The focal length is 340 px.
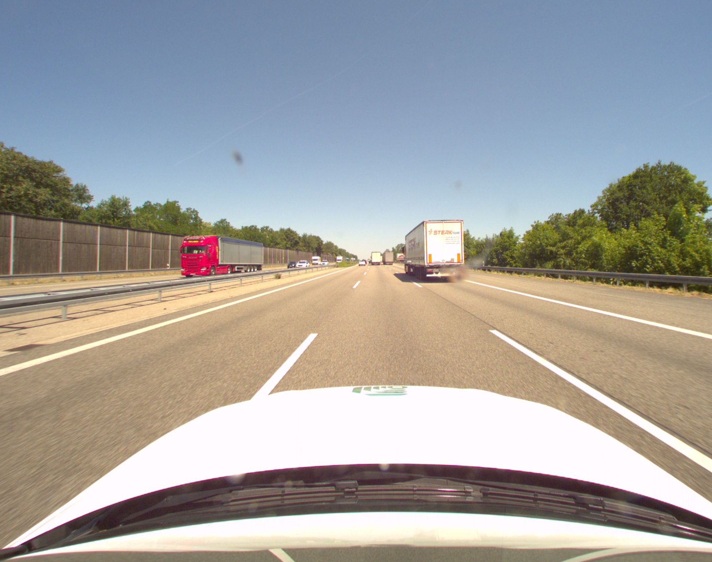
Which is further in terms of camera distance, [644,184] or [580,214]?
[580,214]

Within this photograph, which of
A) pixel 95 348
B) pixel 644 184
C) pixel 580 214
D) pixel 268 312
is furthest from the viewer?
pixel 580 214

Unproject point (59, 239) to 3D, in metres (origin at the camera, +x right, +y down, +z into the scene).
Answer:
(-26.18, -3.75, 31.67)

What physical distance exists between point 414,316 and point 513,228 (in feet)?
132

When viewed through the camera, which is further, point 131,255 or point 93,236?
point 131,255

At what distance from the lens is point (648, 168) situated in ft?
170

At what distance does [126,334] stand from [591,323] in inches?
401

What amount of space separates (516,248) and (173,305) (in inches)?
1621

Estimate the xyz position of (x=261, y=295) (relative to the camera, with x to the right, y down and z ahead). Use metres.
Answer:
(-4.09, 0.61, 15.28)

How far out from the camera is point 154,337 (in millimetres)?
7192

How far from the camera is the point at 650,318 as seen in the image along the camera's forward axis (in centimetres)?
791

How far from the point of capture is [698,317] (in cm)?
792

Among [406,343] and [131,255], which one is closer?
[406,343]

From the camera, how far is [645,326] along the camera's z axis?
7.03m

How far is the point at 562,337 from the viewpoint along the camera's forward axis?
20.6ft

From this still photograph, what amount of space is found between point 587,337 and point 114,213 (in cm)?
4899

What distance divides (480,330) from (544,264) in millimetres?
28419

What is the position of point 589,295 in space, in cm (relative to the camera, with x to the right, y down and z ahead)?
(946, 57, 1328)

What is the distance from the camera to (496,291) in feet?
50.5

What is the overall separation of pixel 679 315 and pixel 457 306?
561cm

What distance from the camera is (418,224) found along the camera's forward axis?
79.7 ft

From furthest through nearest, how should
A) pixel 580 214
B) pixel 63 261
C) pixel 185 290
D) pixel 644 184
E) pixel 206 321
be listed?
1. pixel 580 214
2. pixel 644 184
3. pixel 63 261
4. pixel 185 290
5. pixel 206 321

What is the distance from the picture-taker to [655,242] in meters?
18.9
